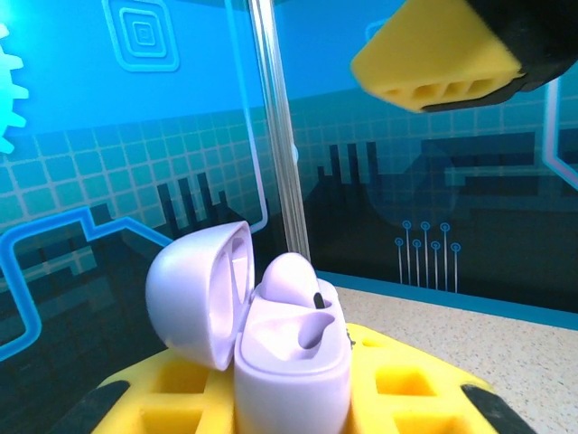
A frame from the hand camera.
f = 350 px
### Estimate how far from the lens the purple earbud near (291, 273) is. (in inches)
3.2 in.

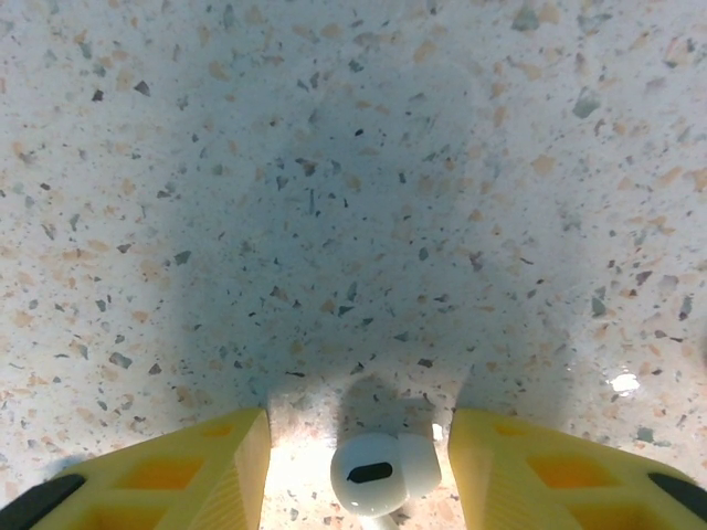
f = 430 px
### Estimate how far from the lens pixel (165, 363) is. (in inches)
3.6 in.

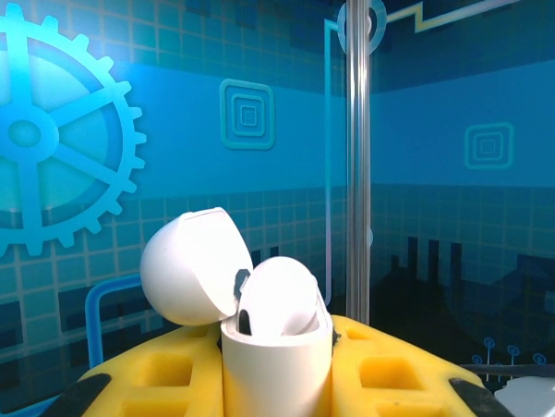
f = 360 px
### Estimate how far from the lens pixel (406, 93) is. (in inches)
27.9 in.

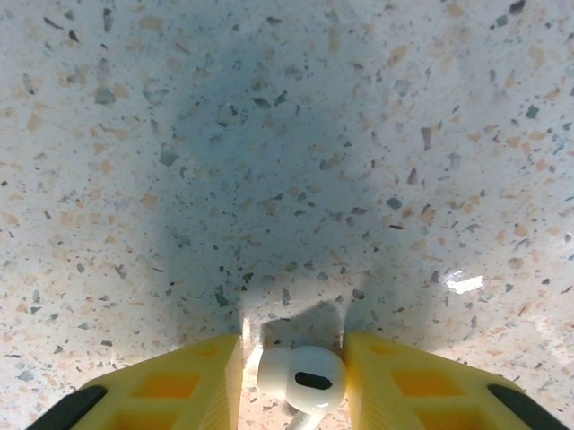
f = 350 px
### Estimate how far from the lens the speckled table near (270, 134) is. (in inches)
2.9 in.

